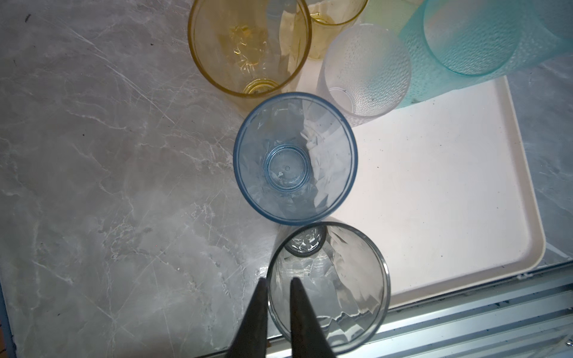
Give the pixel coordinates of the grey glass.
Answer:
(327, 288)

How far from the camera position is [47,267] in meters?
0.27

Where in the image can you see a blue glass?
(294, 158)

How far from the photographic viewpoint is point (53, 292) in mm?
272

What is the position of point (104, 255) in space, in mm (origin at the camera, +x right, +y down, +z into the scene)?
(-236, 102, 272)

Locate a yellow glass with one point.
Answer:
[248, 46]

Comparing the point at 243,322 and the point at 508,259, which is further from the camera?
the point at 508,259

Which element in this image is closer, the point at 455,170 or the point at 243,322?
the point at 243,322

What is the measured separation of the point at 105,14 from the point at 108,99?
11.0 cm

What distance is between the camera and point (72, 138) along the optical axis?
27.4 cm

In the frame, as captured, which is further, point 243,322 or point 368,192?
point 368,192

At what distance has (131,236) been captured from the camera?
272 millimetres

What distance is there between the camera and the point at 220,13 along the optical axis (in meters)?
0.15

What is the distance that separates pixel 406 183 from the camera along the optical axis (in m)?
0.27

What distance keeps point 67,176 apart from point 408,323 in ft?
1.64

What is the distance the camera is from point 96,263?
0.892 ft

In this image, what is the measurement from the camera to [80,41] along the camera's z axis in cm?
27.5

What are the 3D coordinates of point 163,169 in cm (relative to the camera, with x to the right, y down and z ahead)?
(-15.7, -0.7, 27.3)

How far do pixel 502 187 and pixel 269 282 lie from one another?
0.34m

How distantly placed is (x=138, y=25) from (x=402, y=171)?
40.5 centimetres
